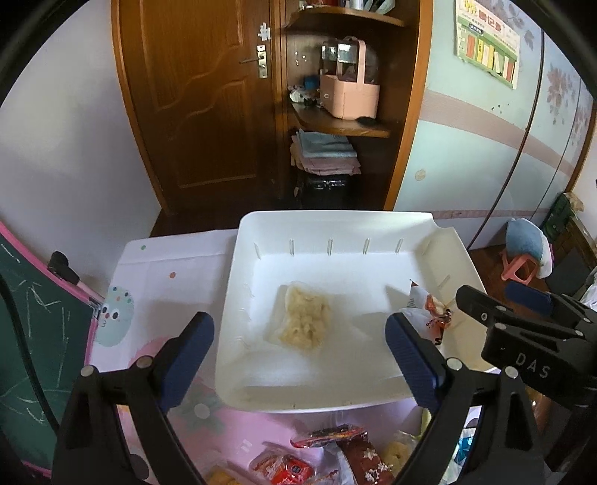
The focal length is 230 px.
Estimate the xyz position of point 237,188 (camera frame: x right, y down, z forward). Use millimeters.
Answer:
(-387, -417, 1420)

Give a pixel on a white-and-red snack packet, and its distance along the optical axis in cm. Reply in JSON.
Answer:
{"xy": [428, 309], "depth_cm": 24.3}

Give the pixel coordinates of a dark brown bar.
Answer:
[365, 459]

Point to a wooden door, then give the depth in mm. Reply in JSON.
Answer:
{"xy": [193, 93], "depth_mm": 902}

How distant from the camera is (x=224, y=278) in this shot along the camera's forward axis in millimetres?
342

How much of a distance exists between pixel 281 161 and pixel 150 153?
0.83 m

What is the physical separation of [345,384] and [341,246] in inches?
8.11

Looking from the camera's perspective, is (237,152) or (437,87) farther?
(237,152)

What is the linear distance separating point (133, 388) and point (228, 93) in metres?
1.29

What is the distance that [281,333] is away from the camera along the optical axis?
267mm

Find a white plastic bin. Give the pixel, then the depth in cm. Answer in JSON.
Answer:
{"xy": [335, 228], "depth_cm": 32.8}

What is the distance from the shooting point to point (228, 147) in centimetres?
119.4

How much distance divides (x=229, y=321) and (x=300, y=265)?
0.17 meters

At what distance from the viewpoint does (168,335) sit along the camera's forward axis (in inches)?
10.92

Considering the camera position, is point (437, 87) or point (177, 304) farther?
point (437, 87)

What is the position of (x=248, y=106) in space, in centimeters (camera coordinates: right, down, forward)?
(-25.9, -78.2, 102.6)

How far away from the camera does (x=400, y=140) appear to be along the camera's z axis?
2.052 ft

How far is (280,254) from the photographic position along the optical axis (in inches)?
14.34

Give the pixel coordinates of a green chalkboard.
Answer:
(33, 336)

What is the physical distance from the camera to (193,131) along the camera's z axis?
1.08 metres

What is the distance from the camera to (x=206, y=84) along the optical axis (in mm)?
880

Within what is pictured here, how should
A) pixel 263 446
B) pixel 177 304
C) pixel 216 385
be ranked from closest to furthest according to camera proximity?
pixel 216 385 → pixel 263 446 → pixel 177 304
